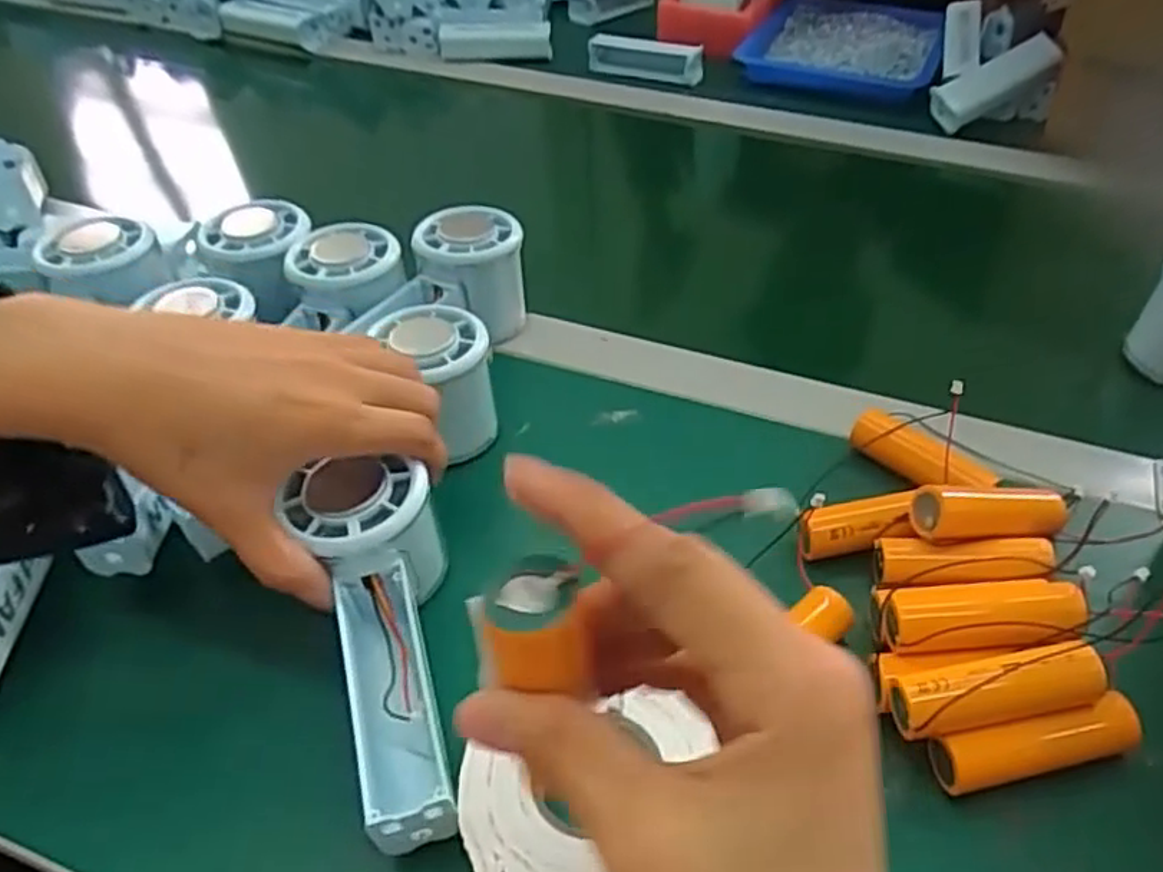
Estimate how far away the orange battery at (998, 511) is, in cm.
37.0
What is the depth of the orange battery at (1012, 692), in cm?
29.9
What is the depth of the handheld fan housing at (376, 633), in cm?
31.1
